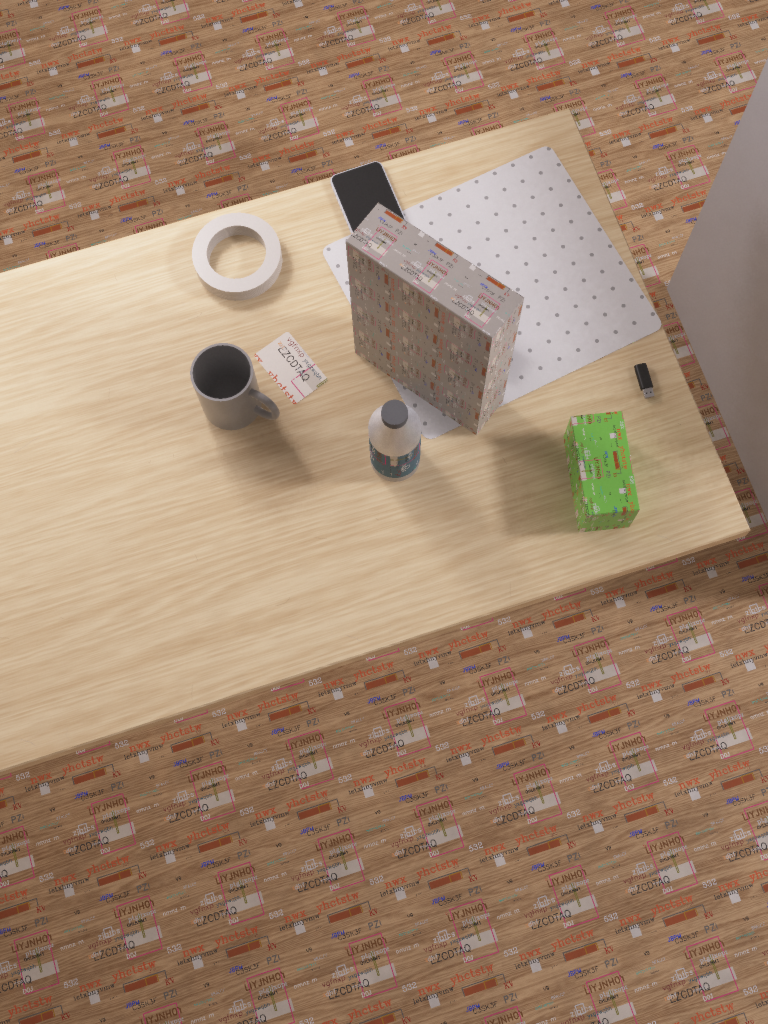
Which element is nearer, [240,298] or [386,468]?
[386,468]

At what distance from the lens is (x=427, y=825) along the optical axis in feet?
6.920

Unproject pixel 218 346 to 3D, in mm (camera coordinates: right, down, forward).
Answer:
(-196, -196, 1477)

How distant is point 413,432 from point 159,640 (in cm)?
38.7

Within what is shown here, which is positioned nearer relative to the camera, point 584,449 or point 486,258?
point 584,449

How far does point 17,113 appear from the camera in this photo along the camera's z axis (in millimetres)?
2531

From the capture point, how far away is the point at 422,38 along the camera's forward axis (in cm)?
257.1

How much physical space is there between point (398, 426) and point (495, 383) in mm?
133

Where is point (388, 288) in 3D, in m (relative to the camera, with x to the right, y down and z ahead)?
(0.005, -0.239, 1.333)

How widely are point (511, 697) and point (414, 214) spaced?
912 millimetres

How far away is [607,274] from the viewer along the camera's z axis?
1599 millimetres

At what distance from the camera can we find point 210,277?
158.0 cm

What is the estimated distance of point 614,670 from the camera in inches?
85.91

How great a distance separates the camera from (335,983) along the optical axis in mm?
2038

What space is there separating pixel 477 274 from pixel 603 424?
0.277 meters

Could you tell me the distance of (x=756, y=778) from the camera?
2.125 meters

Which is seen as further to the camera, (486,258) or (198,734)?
(198,734)
